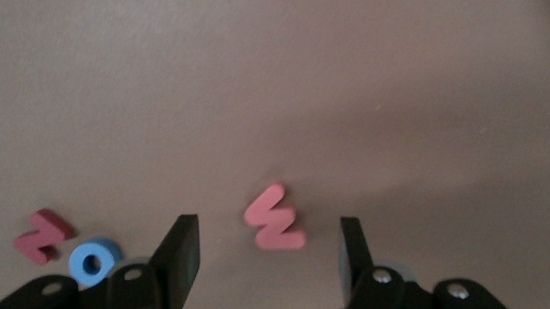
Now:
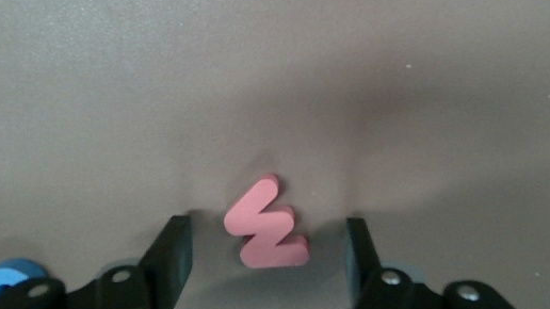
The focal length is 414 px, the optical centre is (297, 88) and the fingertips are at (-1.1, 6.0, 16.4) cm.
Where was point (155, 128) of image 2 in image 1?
[197, 147]
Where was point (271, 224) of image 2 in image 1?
[278, 218]
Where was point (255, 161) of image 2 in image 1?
[267, 172]
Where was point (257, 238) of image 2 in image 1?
[267, 228]
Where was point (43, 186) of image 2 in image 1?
[118, 187]
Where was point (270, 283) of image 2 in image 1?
[277, 262]
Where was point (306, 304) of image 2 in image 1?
[304, 277]
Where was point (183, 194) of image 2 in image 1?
[217, 195]
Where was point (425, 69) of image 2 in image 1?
[391, 109]
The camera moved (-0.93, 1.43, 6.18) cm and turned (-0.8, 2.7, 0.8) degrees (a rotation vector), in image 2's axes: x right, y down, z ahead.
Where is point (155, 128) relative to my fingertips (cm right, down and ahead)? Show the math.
In image 1: (197, 147)
Lens distortion: small
With the camera's turn undone = (197, 147) rotated by (0.8, -2.7, -0.8) degrees = (177, 143)
Parallax in x = 177 - 155 = 22 px
Pixels from centre = 177 - 297 = -120 px
Depth = (focal length · move right - pixels from centre · move ahead) / parallax = (414 · (-0.93) - (-120) · 6.18) / 22 = (-385.02 - (-741.6)) / 22 = 356.58 / 22 = 16.2 cm
Right of the camera = (x - centre x) · depth / focal length = (155 - 297) · 16.2 / 414 = -5.6 cm
Down from the camera = (y - centre y) · depth / focal length = (128 - 88) · 16.2 / 414 = 1.6 cm
From the fingertips = (right, down, depth) - fingertips = (-5.6, 1.6, 16.2) - (-1.1, 6.0, 16.4) = (-4.5, -4.4, -0.2) cm
Would closing now pinch that exact spot? no
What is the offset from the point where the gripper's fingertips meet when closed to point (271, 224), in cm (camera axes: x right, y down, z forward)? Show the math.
In image 1: (278, 218)
Lens distortion: small
With the camera's turn undone = (278, 218) rotated by (0.8, -2.7, -0.8) degrees = (260, 212)
Parallax in y = 212 - 224 = -12 px
Pixels from centre = 212 - 88 = 124 px
Depth = (focal length · move down - pixels from centre · move ahead) / parallax = (414 · 1.43 - 124 · 6.18) / (-12) = (592.02 - 766.32) / (-12) = -174.3 / (-12) = 14.5 cm
Right of the camera = (x - centre x) · depth / focal length = (271 - 297) · 14.5 / 414 = -0.9 cm
Down from the camera = (y - centre y) · depth / focal length = (224 - 88) · 14.5 / 414 = 4.8 cm
From the fingertips = (right, down, depth) - fingertips = (-0.9, 4.8, 14.5) - (-1.1, 6.0, 16.4) = (0.2, -1.2, -1.9) cm
Would closing now pinch that exact spot? maybe
